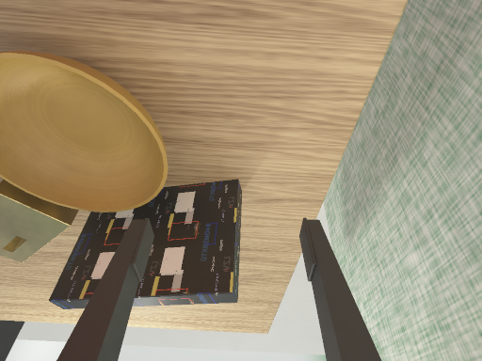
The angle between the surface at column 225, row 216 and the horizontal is 90 degrees.
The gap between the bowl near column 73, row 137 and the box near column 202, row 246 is 0.7in.
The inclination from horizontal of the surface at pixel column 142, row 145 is 34 degrees.
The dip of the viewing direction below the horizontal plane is 43 degrees.
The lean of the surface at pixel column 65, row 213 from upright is 0 degrees.
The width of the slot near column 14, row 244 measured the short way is 0.4in.
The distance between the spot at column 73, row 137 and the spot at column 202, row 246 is 5.7in.
